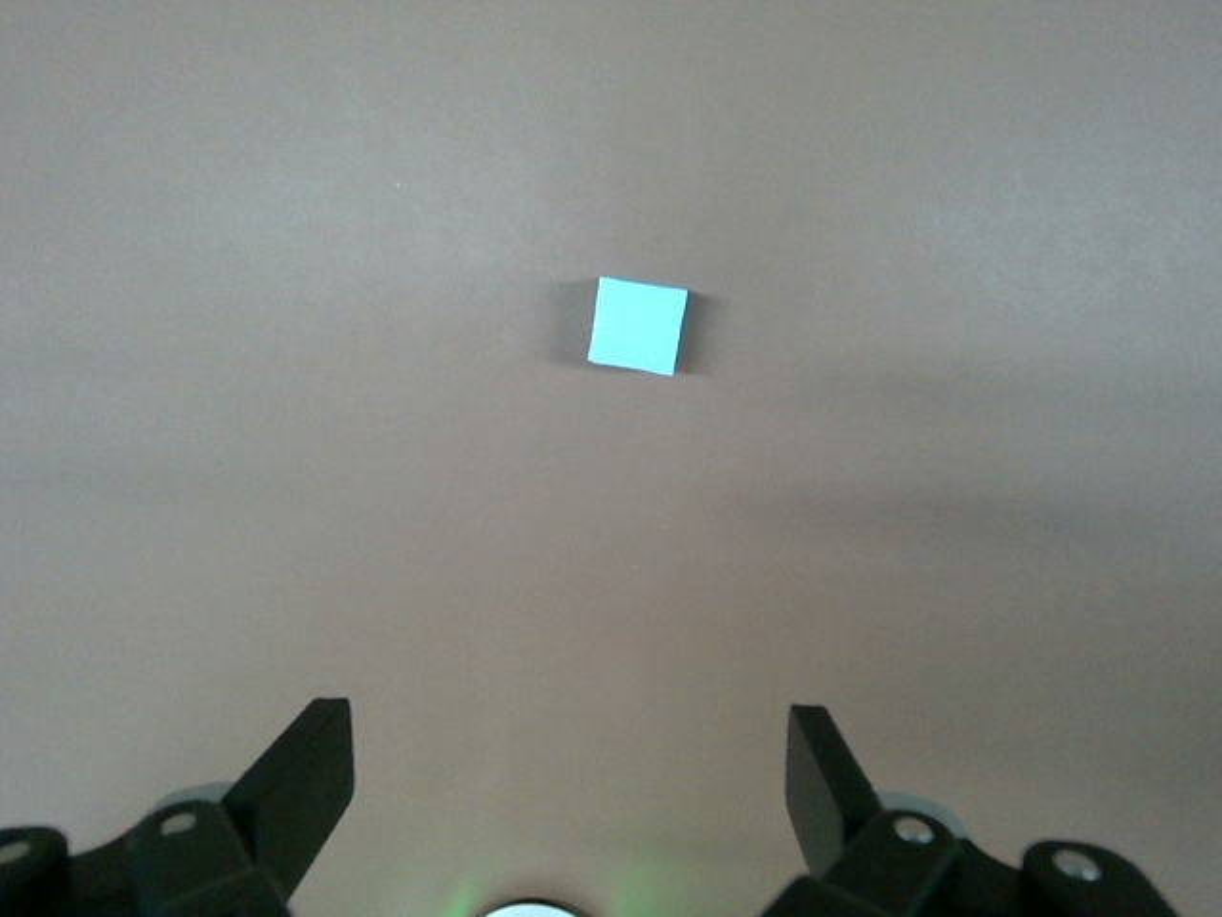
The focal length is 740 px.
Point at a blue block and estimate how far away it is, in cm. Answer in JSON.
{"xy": [638, 316], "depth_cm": 50.3}
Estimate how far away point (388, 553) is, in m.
0.614
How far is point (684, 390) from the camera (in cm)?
57.2
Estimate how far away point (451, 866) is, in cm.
68.1
